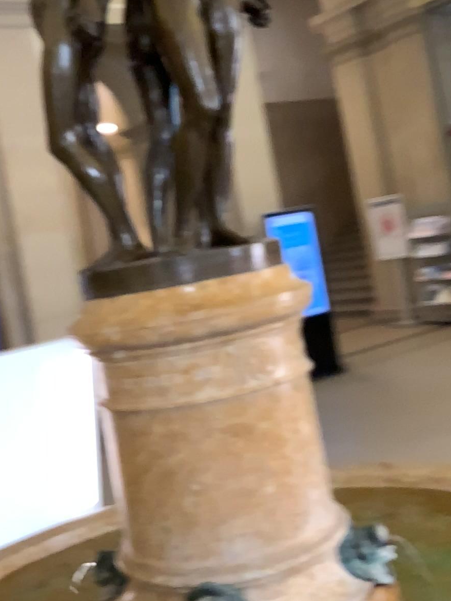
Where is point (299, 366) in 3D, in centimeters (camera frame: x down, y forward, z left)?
(13, 168, -15)

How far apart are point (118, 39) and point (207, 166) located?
15.6 inches

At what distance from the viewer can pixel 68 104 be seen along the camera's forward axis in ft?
5.53

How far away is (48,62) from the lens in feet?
5.46

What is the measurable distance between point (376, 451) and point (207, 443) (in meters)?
1.35

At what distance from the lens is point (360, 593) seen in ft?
5.49

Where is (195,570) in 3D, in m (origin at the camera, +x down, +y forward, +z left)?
(0.52, 1.63, 0.06)

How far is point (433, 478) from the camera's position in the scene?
2468 mm

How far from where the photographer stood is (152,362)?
1589 mm

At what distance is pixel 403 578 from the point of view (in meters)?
2.01

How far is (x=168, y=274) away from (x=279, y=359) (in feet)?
0.89

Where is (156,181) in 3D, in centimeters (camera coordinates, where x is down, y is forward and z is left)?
(-27, 188, 16)

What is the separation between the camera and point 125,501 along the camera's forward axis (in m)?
1.68

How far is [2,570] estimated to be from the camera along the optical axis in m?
2.36

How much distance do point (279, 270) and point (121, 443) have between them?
468 mm

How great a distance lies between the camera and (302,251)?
1776 mm
